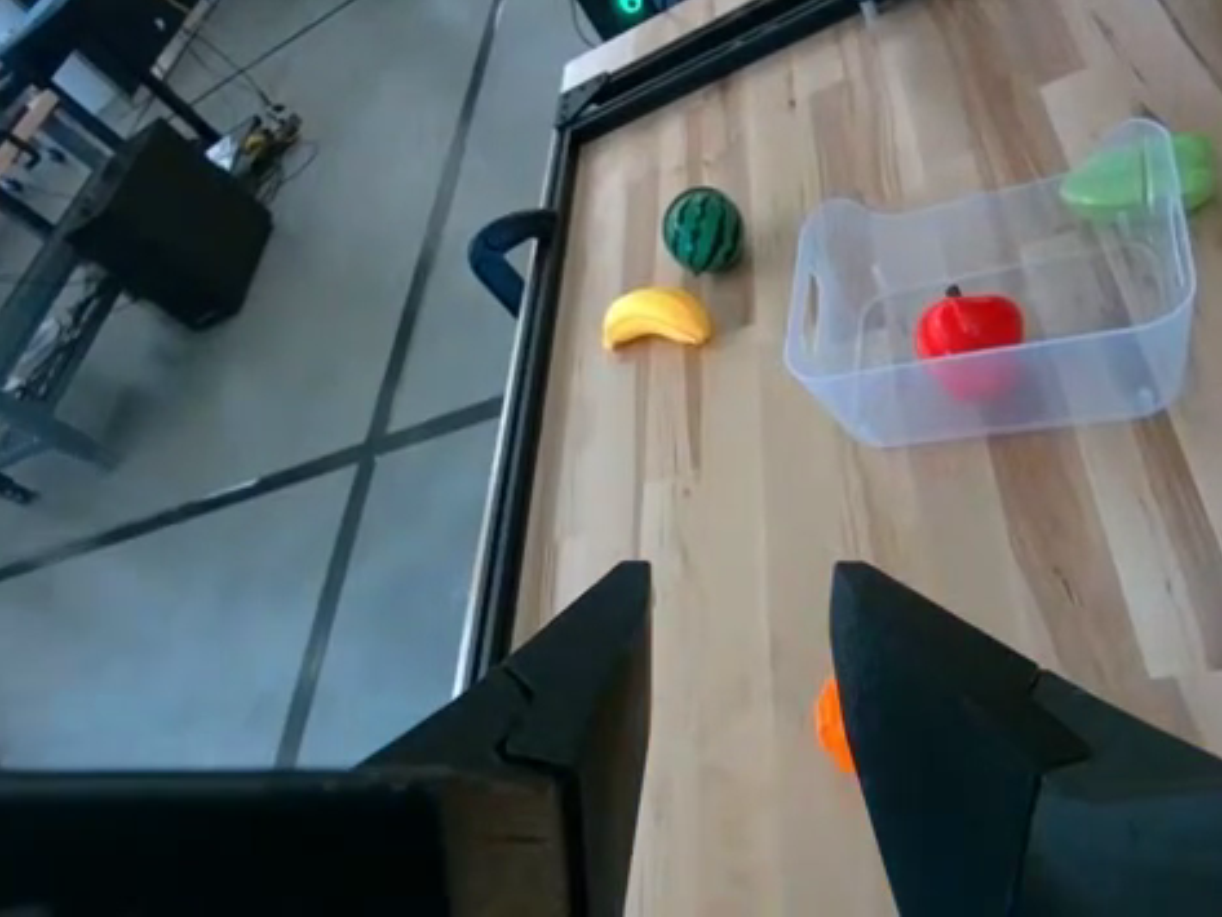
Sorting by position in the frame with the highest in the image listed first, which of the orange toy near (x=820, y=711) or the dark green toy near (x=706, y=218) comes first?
the dark green toy
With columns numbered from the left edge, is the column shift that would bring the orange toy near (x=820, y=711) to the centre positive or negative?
negative
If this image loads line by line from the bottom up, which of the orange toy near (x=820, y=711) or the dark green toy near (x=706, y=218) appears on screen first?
the orange toy
